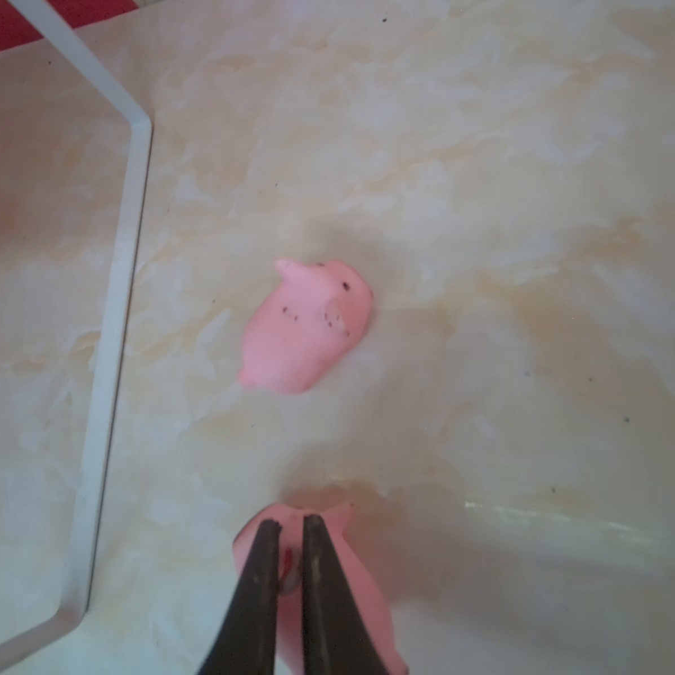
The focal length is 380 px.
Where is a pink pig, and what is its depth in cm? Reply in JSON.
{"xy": [311, 317], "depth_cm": 11.3}
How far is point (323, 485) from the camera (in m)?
0.12
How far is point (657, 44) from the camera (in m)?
0.12
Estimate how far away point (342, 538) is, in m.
0.11
